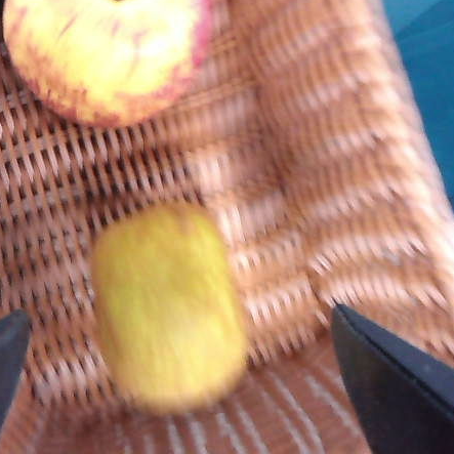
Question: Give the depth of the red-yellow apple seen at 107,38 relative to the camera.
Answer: In this image, the depth of the red-yellow apple seen at 107,38 is roughly 14.3cm.

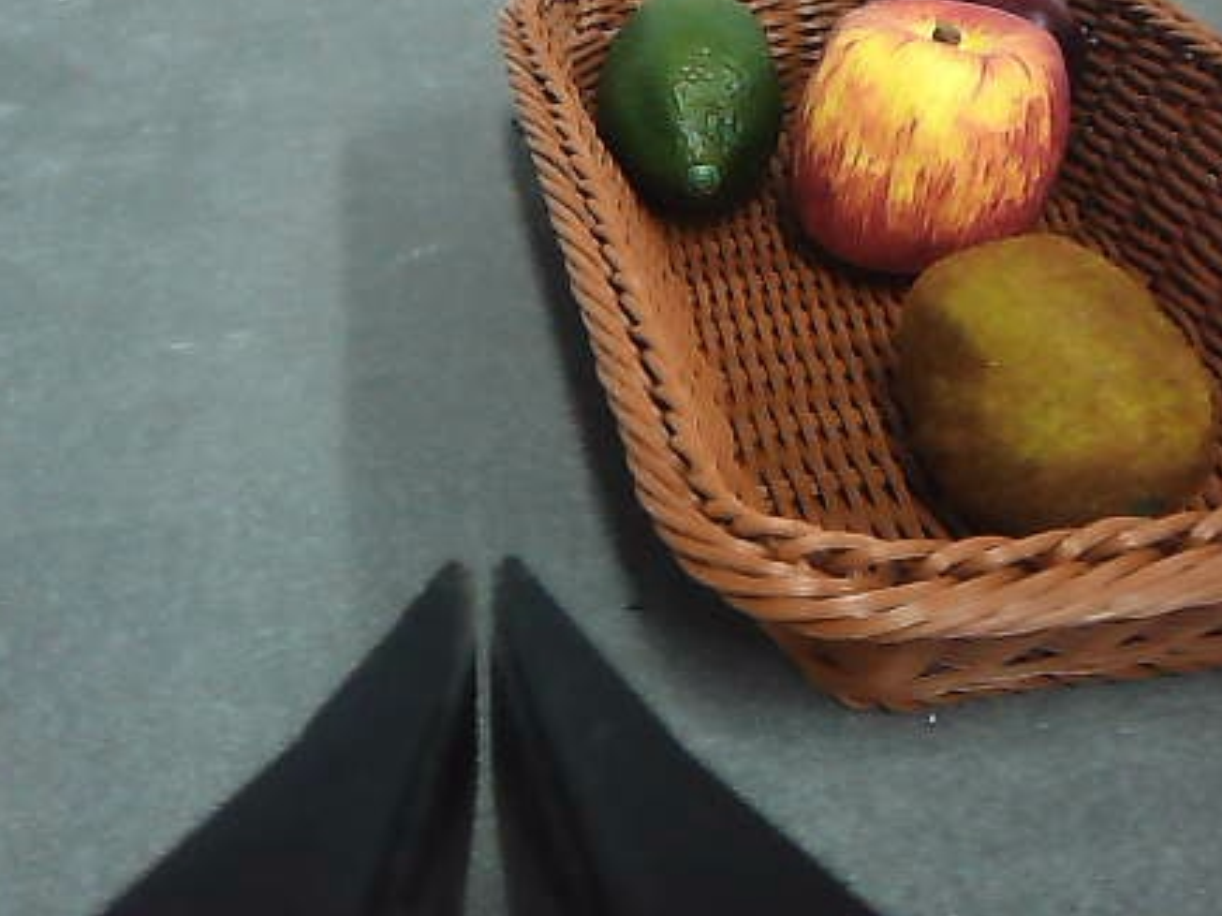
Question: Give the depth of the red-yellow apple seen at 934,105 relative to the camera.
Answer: In this image, the depth of the red-yellow apple seen at 934,105 is roughly 31.6cm.

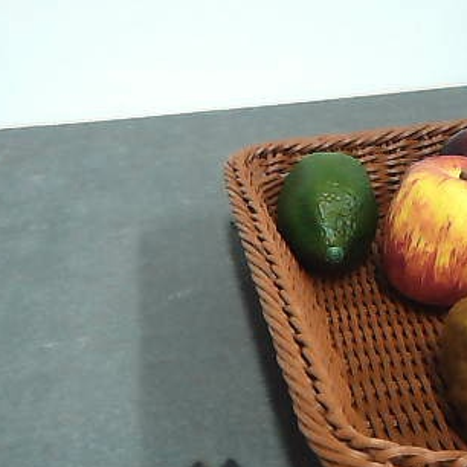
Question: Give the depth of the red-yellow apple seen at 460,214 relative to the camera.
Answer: In this image, the depth of the red-yellow apple seen at 460,214 is roughly 31.5cm.

